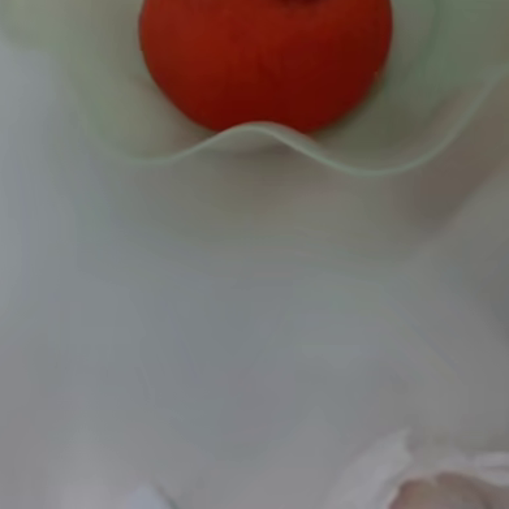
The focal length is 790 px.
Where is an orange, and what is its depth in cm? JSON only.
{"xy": [266, 11], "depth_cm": 24.0}
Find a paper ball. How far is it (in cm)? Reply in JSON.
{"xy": [436, 477], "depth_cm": 21.4}
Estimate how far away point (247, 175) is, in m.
0.27
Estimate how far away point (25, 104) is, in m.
0.31
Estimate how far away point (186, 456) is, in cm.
22.7
